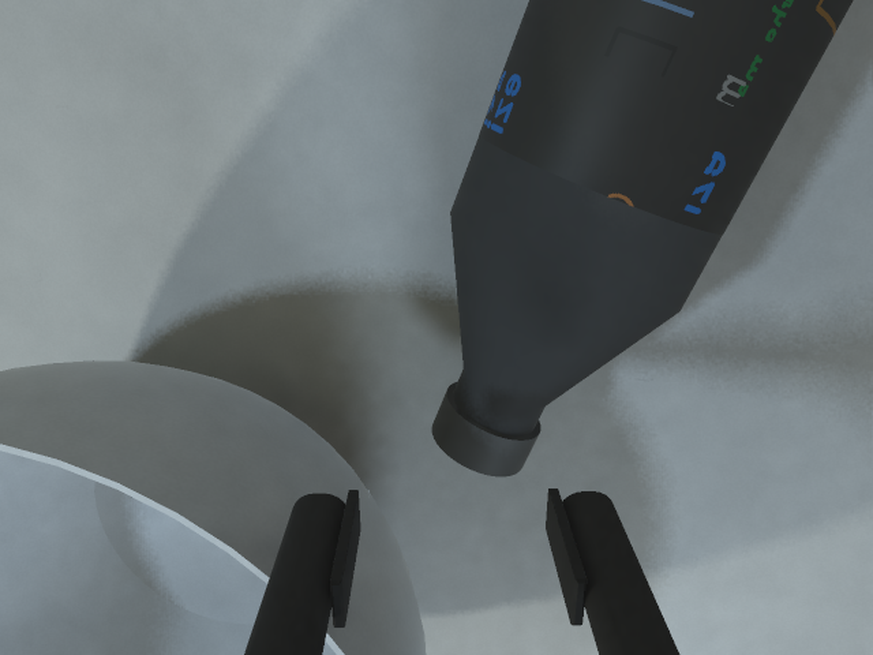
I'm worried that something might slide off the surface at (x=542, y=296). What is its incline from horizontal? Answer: Approximately 27 degrees
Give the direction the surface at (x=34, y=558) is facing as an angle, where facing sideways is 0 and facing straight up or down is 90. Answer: Approximately 36 degrees
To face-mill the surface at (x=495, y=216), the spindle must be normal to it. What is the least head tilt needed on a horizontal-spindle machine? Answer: Approximately 49 degrees
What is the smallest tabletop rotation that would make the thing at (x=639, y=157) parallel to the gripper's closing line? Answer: Approximately 70 degrees
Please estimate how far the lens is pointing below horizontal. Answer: Approximately 69 degrees
